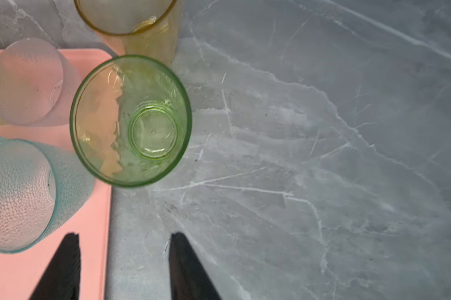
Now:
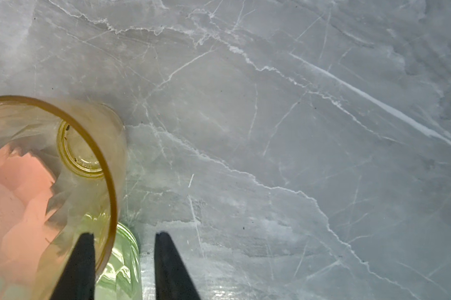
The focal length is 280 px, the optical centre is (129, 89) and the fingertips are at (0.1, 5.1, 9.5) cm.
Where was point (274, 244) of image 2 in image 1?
[292, 128]
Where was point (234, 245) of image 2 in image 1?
[258, 129]
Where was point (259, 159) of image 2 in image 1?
[277, 62]
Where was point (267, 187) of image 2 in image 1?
[285, 83]
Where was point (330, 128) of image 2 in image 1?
[334, 39]
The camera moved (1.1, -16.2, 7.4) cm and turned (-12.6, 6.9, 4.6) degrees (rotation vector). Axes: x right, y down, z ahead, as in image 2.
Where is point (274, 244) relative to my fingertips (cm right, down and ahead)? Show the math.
In image 1: (292, 128)
Lens distortion: small
Corrected for the turn = (292, 128) rotated by (12.6, -6.9, -4.6) degrees = (249, 55)
Parallax in y = 55 - 244 = -189 px
Pixels from centre = 55 - 89 = -34 px
Depth = (focal length * move down - pixels from centre * move ahead) / parallax = (280 * (-16.2) - (-34) * 7.4) / (-189) = (-4536 - (-251.6)) / (-189) = -4284.4 / (-189) = 22.7 cm
Right of the camera: about 11.8 cm
Down from the camera: about 11.7 cm
Offset = (right, down, depth) - fingertips = (11.8, 11.7, 22.7) - (0.1, 5.1, 9.5) = (11.7, 6.6, 13.2) cm
Would closing now pinch that exact spot? no
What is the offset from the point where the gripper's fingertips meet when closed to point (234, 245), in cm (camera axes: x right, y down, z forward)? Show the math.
In image 1: (258, 129)
Lens distortion: small
Corrected for the turn = (258, 129) rotated by (12.6, -6.9, -4.6) degrees = (219, 58)
Parallax in y = 58 - 245 = -187 px
Pixels from centre = 58 - 89 = -31 px
Depth = (focal length * move down - pixels from centre * move ahead) / parallax = (280 * (-16.2) - (-31) * 7.4) / (-187) = (-4536 - (-229.4)) / (-187) = -4306.6 / (-187) = 23.0 cm
Right of the camera: about 8.6 cm
Down from the camera: about 12.0 cm
Offset = (right, down, depth) - fingertips = (8.6, 12.0, 23.0) - (0.1, 5.1, 9.5) = (8.5, 6.9, 13.5) cm
Would closing now pinch that exact spot? no
